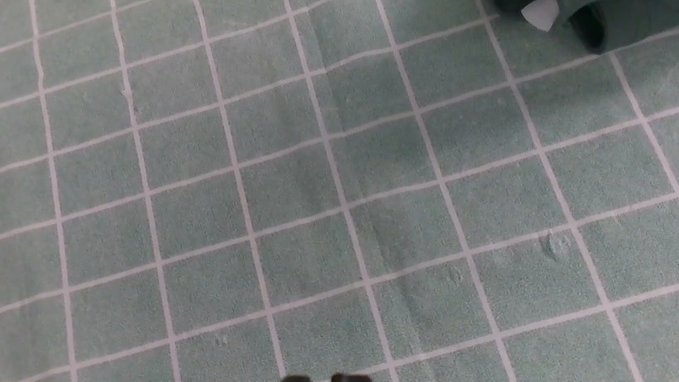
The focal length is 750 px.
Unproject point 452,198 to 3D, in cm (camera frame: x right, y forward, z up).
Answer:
(5.3, 35.6, -0.4)

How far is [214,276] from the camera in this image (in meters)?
0.356

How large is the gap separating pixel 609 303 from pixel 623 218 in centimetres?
4.0

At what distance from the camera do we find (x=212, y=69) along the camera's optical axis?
0.407m

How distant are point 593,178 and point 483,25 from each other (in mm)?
99

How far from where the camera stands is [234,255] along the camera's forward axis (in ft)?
1.179

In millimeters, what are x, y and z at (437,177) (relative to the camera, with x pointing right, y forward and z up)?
(47, 362, 6)

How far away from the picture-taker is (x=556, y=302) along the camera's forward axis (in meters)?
0.329

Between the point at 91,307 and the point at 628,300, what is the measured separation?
248 millimetres

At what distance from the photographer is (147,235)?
1.215 feet

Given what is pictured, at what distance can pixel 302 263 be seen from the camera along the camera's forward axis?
35.2cm

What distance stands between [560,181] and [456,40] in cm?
9.3

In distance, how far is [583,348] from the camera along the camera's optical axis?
0.319 m

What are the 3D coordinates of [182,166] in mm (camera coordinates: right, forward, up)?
(-81, 384, 13)

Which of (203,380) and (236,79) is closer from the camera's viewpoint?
(203,380)

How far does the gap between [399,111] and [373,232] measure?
6.6 centimetres

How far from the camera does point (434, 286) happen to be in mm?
338

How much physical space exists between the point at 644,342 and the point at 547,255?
2.11 inches

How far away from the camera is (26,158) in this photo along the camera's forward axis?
0.401 m
